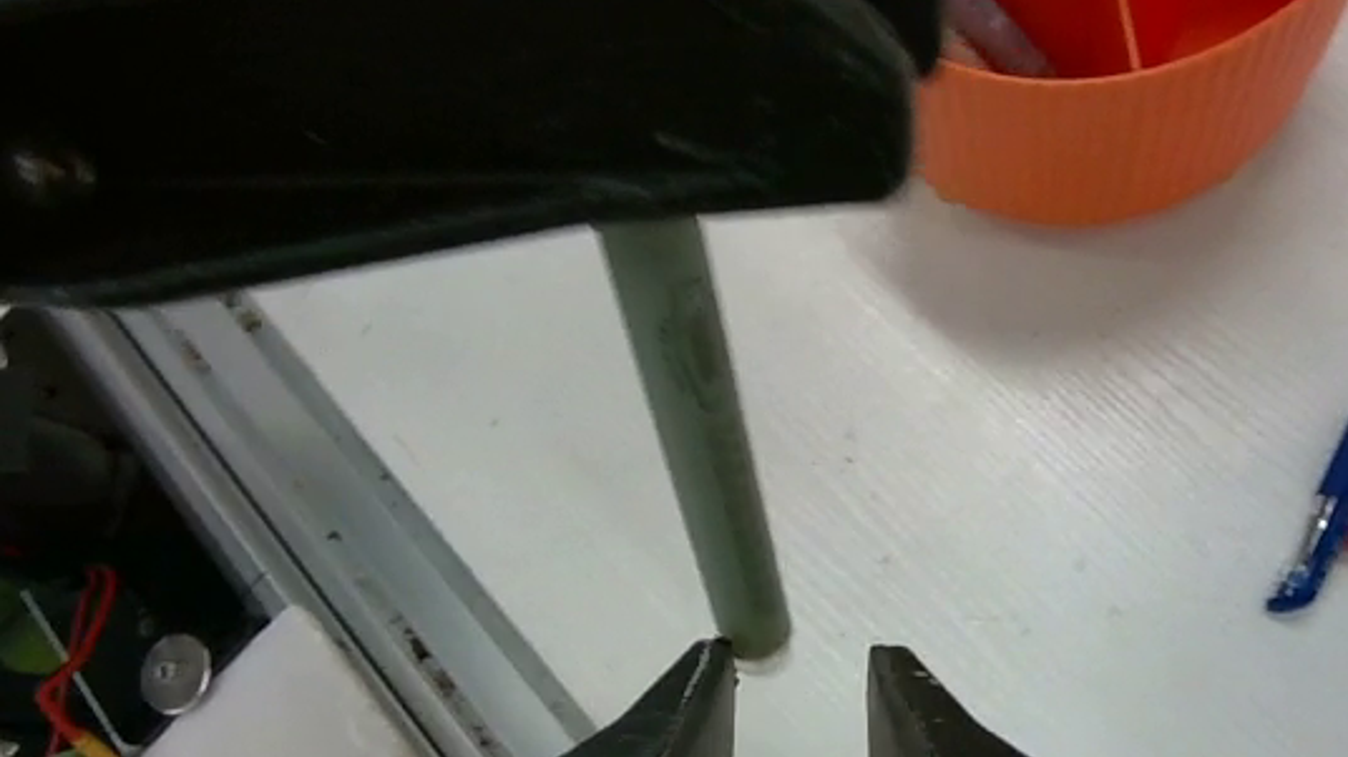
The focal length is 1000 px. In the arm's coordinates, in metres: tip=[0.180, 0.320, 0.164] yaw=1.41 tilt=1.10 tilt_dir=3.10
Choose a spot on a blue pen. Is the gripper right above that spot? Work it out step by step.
Blue pen: at (1339, 499)
Going straight down, the gripper lands at: (924, 713)
Offset right in the picture ≈ 0.120 m
Offset up in the picture ≈ 0.058 m
Picture right, in the arm's axes = (cos(yaw), sin(yaw)) = (cos(1.41), sin(1.41)) = (0.160, 0.987)
Picture up, in the arm's axes = (-sin(yaw), cos(yaw)) = (-0.987, 0.160)
Move = offset right × picture right + offset up × picture up = 0.120 × (0.160, 0.987) + 0.058 × (-0.987, 0.160) = (-0.038, 0.128) m
Goal = tip + move = (0.180, 0.320) + (-0.038, 0.128) = (0.142, 0.448) m
Distance to move = √((-0.038)² + 0.128²) = 0.134 m
Lined up (within 0.02 m)? 0.134 ≥ 0.02, so no
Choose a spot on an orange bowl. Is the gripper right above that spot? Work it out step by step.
Orange bowl: at (1188, 33)
Going straight down, the gripper lands at: (924, 713)
Offset right in the picture ≈ 0.089 m
Offset up in the picture ≈ 0.198 m
Picture right, in the arm's axes = (cos(yaw), sin(yaw)) = (cos(1.41), sin(1.41)) = (0.160, 0.987)
Picture up, in the arm's axes = (-sin(yaw), cos(yaw)) = (-0.987, 0.160)
Move = offset right × picture right + offset up × picture up = 0.089 × (0.160, 0.987) + 0.198 × (-0.987, 0.160) = (-0.181, 0.120) m
Goal = tip + move = (0.180, 0.320) + (-0.181, 0.120) = (-0.001, 0.440) m
Distance to move = √((-0.181)² + 0.120²) = 0.217 m
Lined up (within 0.02 m)? 0.217 ≥ 0.02, so no
